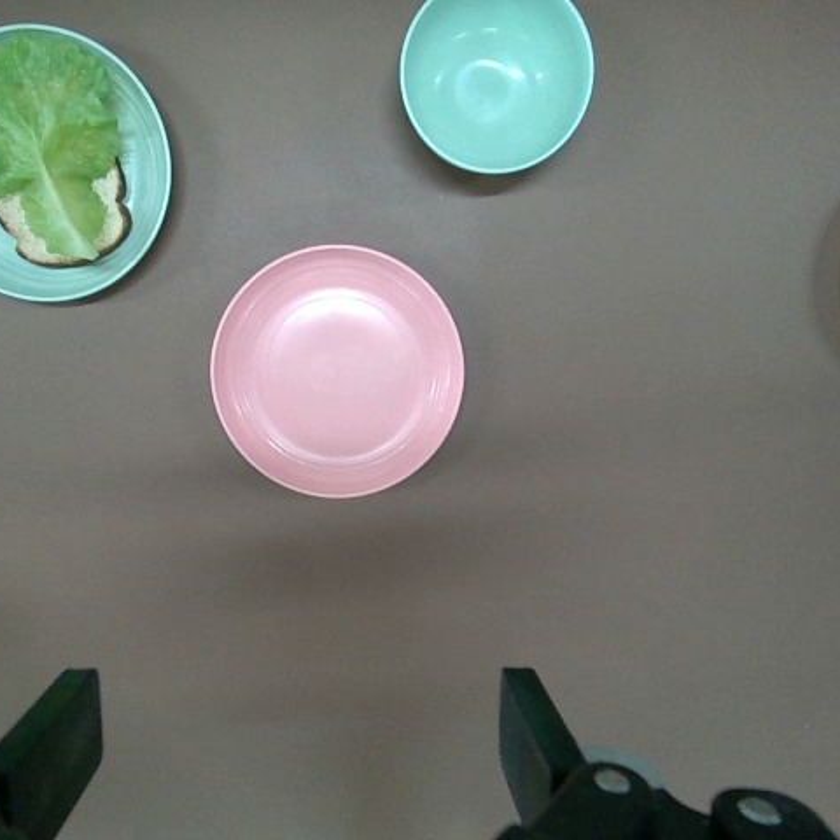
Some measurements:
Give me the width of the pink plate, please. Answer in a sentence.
The width across the pink plate works out to 197 mm.

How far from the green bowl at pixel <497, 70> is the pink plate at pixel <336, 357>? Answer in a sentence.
Measured point to point, the pink plate at pixel <336, 357> and the green bowl at pixel <497, 70> are 248 mm apart.

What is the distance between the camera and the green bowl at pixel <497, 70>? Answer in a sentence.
From the viewpoint of this photo, the green bowl at pixel <497, 70> is 508 mm away.

